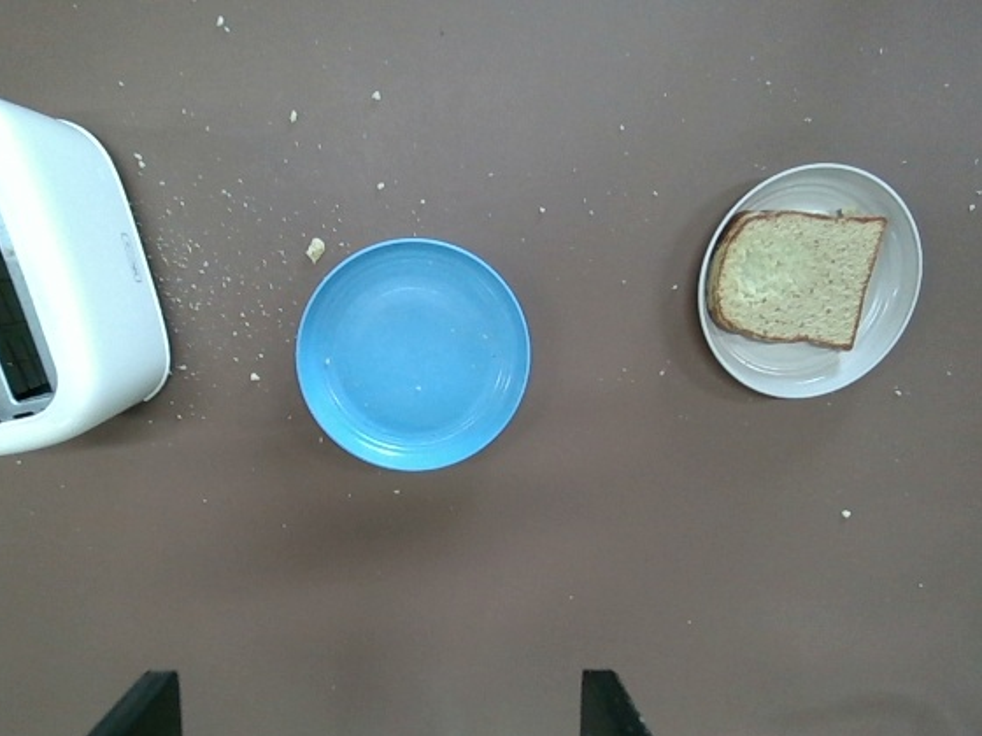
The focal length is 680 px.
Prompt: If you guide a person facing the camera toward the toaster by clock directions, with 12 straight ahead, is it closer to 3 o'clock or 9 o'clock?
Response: 3 o'clock

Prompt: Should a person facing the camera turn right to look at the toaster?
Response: yes

